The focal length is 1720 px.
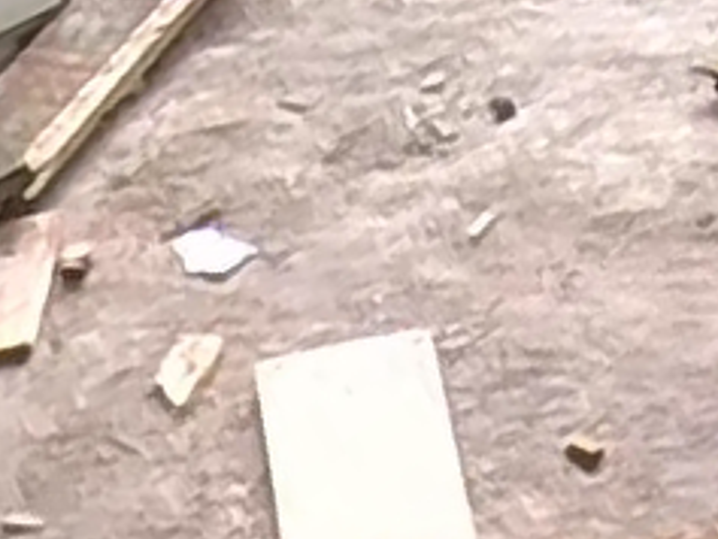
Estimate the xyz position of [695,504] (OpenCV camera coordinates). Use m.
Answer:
(0.230, 0.160, 1.181)

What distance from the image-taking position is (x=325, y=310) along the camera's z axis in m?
1.387

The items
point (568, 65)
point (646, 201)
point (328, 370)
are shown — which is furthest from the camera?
point (568, 65)

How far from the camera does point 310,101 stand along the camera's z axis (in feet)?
5.342

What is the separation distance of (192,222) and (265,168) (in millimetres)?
91

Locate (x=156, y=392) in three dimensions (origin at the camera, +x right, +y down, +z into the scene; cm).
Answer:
(-15.6, 9.4, 134.1)

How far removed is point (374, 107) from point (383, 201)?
0.144 meters

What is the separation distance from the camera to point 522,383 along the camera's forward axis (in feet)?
4.233

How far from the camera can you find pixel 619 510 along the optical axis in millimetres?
1192

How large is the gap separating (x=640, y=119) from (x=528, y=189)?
0.411 feet

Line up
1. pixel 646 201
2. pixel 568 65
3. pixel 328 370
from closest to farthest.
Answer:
1. pixel 328 370
2. pixel 646 201
3. pixel 568 65

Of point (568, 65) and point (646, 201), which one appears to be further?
point (568, 65)

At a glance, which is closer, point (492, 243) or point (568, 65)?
point (492, 243)

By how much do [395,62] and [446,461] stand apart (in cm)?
54.3

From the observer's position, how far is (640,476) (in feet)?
3.975

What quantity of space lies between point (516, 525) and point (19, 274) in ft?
1.694

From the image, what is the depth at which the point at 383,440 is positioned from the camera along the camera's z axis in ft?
4.104

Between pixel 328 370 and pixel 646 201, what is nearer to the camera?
pixel 328 370

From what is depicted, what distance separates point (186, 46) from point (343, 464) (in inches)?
23.98

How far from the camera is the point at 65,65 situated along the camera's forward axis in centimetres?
167.3

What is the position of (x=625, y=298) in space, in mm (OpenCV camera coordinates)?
(209, 22, 1348)

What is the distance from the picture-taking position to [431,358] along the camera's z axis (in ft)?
4.238

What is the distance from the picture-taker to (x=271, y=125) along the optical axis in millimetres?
1605
